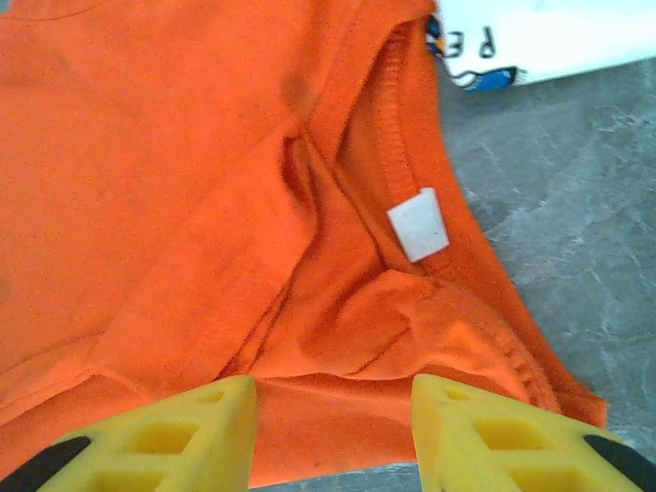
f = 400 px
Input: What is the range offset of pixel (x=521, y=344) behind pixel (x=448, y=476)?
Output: It's 82 mm farther away.
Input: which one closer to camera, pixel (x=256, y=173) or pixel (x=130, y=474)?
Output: Going with pixel (x=130, y=474).
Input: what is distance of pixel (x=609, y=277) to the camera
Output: Maybe 158 mm.
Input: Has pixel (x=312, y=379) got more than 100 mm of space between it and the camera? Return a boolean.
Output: True
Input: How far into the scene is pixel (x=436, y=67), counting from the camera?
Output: Roughly 176 mm.
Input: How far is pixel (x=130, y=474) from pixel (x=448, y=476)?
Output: Roughly 50 mm in a straight line.
